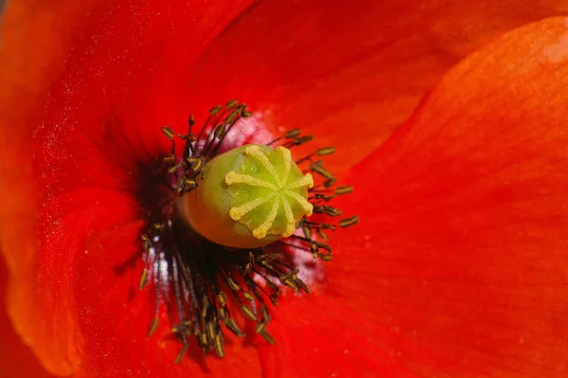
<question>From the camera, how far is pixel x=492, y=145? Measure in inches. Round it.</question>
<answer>Roughly 4 inches.</answer>
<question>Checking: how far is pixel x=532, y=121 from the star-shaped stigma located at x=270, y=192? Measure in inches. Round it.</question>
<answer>The distance is about 1 inch.</answer>
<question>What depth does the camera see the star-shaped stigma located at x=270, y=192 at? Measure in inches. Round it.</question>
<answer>It's roughly 4 inches from the lens.</answer>
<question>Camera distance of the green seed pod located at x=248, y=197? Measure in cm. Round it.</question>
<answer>10 centimetres from the camera.</answer>
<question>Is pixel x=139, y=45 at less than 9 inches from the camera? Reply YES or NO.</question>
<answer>YES</answer>
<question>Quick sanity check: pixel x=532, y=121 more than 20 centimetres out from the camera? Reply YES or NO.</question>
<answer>NO</answer>
